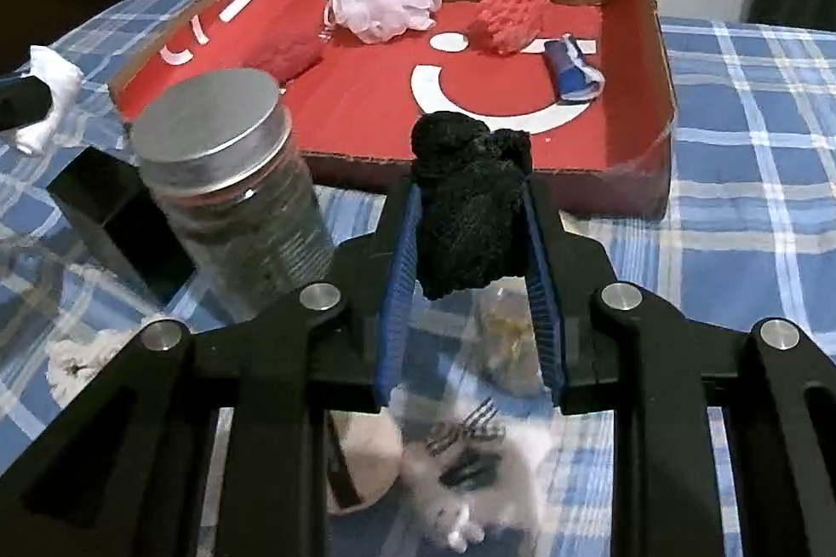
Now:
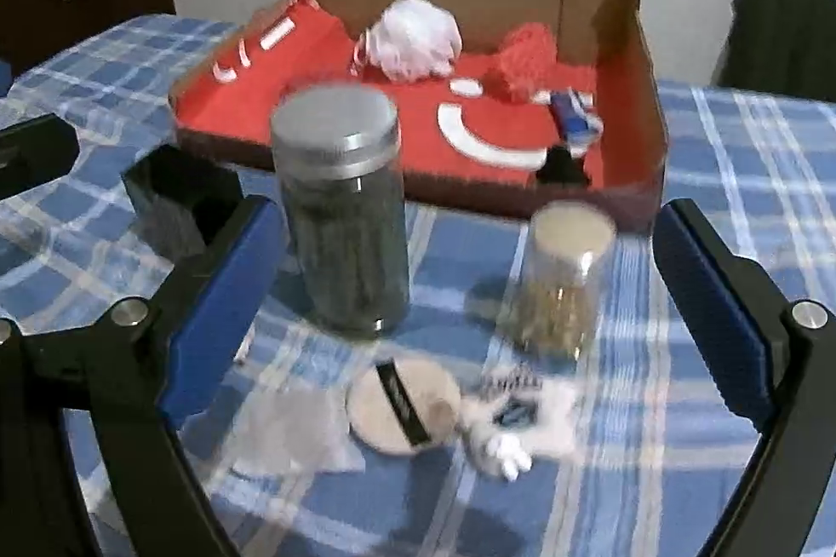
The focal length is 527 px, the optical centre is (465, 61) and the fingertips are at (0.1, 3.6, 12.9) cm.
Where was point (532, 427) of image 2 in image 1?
[489, 487]
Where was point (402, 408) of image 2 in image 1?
[331, 460]
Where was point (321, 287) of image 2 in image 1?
[240, 314]
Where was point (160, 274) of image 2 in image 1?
[103, 292]
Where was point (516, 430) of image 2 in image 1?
[469, 491]
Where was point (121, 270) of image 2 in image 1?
[68, 287]
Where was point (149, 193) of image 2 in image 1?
[68, 206]
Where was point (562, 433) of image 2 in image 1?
[527, 493]
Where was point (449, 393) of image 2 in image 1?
[390, 441]
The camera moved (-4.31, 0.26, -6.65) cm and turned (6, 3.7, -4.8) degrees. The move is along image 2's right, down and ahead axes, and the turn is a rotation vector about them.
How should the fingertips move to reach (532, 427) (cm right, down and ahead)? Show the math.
In image 1: (489, 487)
Lens distortion: too large to triangulate
Depth by eye: about 19.1 cm
Right of the camera: about 3.0 cm
Down from the camera: about 16.2 cm
From the fingertips = (right, down, depth) - fingertips = (3.0, 16.2, 19.1) - (0.1, 3.6, 12.9) = (2.9, 12.6, 6.2) cm
Between the fingers? no
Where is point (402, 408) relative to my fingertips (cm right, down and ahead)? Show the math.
In image 1: (331, 460)
Lens distortion: too large to triangulate
Depth by eye: about 19.7 cm
Right of the camera: about -2.8 cm
Down from the camera: about 15.5 cm
From the fingertips = (right, down, depth) - fingertips = (-2.8, 15.5, 19.7) - (0.1, 3.6, 12.9) = (-2.9, 11.9, 6.8) cm
Between the fingers? no
